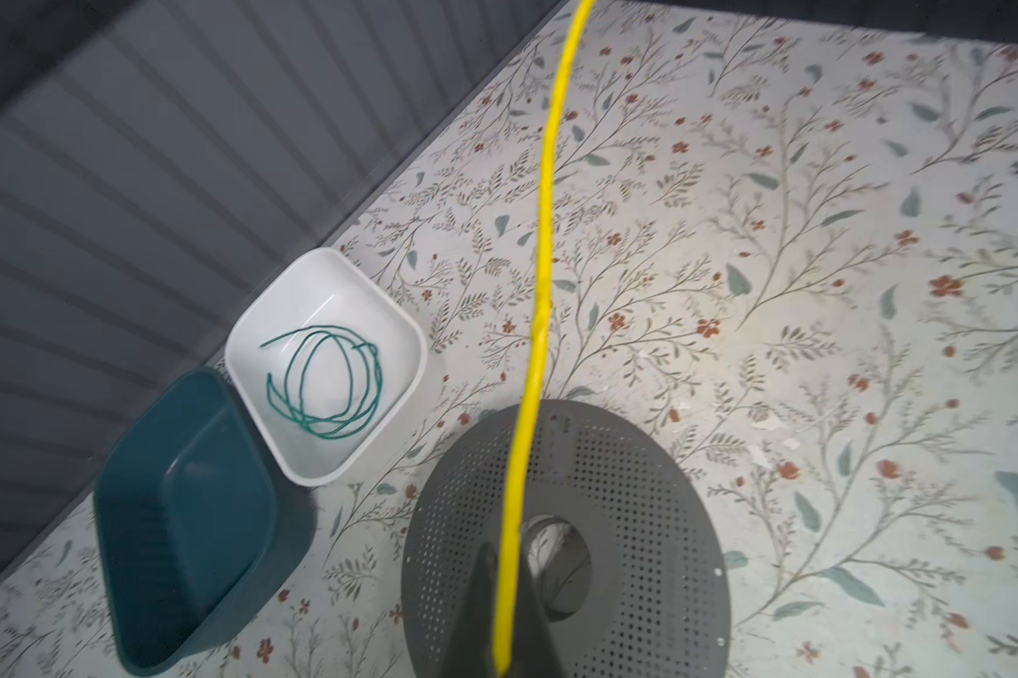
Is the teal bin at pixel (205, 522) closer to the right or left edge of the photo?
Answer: left
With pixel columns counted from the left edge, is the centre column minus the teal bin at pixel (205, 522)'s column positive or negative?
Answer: positive
